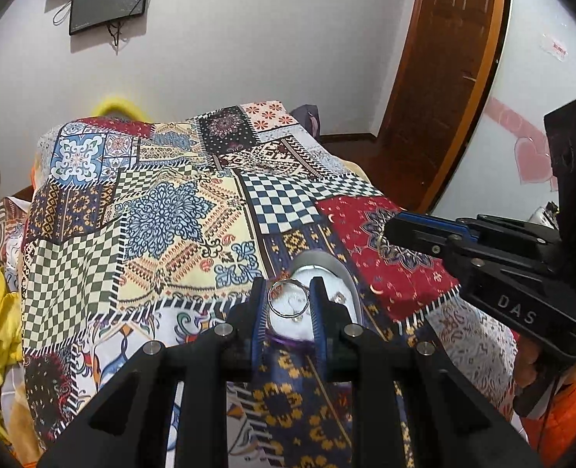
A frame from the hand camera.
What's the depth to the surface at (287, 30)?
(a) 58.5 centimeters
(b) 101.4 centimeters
(b) 101.4 centimeters
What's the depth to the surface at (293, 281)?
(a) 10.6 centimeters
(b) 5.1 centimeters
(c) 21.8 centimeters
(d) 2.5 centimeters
(c) 21.8 centimeters
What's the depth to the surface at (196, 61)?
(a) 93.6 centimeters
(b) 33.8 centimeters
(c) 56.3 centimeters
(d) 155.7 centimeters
(a) 93.6 centimeters
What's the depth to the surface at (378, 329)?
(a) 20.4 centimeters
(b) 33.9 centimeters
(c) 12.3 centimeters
(a) 20.4 centimeters
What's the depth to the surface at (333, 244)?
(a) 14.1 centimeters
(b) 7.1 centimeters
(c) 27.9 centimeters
(c) 27.9 centimeters
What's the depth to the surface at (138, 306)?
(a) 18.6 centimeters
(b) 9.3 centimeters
(a) 18.6 centimeters
